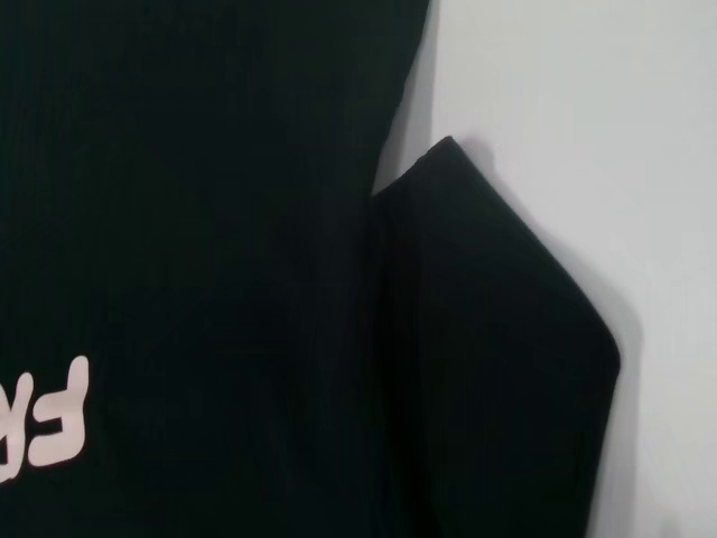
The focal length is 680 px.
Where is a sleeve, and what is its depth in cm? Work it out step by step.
Location: (499, 359)
Edges: (377, 342), (609, 334)
Apparent size = √((609 − 377)² + (342 − 334)²) = 232 px
Physical size ≈ 7.8 cm
Distance from the camera = focal length × physical size ÷ apparent size = 680 × 7.8 ÷ 232 = 22.9 cm
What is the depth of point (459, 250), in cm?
23.8
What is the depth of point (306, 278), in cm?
26.6
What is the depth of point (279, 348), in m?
0.262
